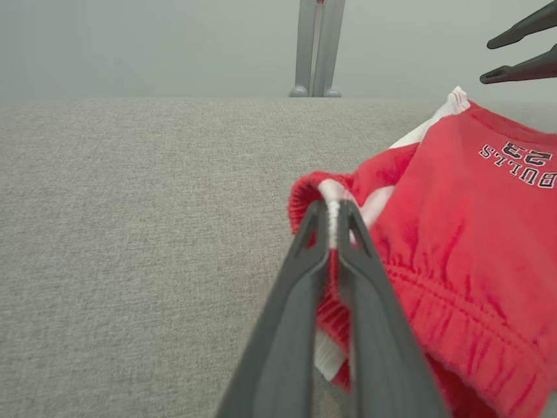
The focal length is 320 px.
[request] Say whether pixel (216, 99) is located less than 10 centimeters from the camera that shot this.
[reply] nope
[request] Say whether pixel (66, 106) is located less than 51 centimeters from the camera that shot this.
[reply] yep
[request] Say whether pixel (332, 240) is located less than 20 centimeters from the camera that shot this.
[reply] yep
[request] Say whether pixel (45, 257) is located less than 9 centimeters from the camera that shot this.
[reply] nope
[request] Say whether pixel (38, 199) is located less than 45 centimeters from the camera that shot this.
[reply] yep
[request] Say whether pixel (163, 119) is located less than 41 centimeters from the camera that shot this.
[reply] yep
